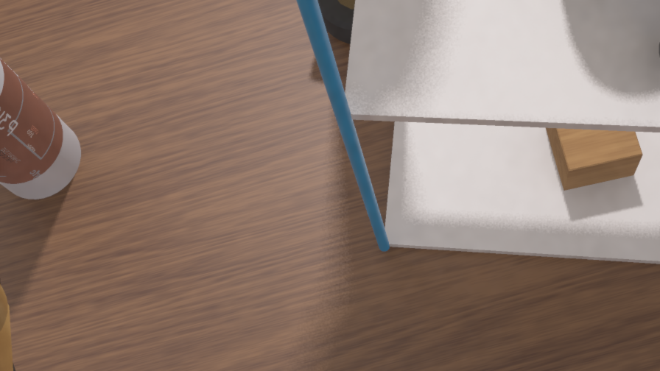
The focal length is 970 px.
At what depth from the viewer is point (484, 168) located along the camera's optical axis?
0.789m

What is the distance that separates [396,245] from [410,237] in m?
0.013

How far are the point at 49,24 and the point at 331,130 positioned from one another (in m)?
0.294

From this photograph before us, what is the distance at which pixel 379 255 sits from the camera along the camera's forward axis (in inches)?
30.90

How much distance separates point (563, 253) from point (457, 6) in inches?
10.99

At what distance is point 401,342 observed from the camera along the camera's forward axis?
29.85 inches

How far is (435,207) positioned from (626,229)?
150 millimetres

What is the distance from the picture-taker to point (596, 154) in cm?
73.2

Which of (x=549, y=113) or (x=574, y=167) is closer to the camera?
(x=549, y=113)

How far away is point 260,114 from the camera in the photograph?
843 millimetres

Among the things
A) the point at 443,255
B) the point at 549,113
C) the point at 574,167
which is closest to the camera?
the point at 549,113

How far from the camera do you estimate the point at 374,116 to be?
53.9 cm

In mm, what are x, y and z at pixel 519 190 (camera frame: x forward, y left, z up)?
(779, -153, -4)

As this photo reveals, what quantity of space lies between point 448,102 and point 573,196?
276 mm

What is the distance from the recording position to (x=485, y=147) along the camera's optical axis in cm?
79.5

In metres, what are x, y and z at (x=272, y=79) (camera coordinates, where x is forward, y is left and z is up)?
(0.853, 0.051, 0.093)

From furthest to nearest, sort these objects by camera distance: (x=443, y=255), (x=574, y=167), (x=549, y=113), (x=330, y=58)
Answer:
1. (x=443, y=255)
2. (x=574, y=167)
3. (x=549, y=113)
4. (x=330, y=58)

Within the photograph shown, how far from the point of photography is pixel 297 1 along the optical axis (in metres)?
0.421

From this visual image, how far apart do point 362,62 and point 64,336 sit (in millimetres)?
397

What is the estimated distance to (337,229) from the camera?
798 millimetres

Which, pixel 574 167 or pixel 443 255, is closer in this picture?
pixel 574 167

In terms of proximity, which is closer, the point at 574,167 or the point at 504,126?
the point at 574,167

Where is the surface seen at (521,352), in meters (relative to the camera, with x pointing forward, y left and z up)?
(0.743, -0.148, -0.128)
